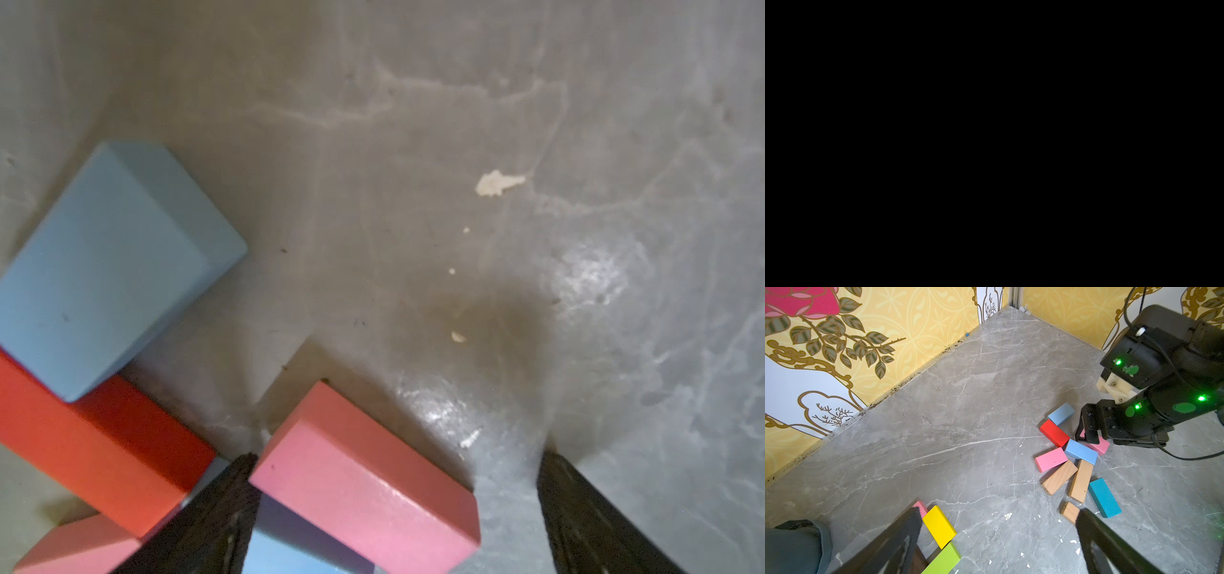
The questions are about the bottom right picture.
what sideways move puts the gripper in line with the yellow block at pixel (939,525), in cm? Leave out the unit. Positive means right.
-10
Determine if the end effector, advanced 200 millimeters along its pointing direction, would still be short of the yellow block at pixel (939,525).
No
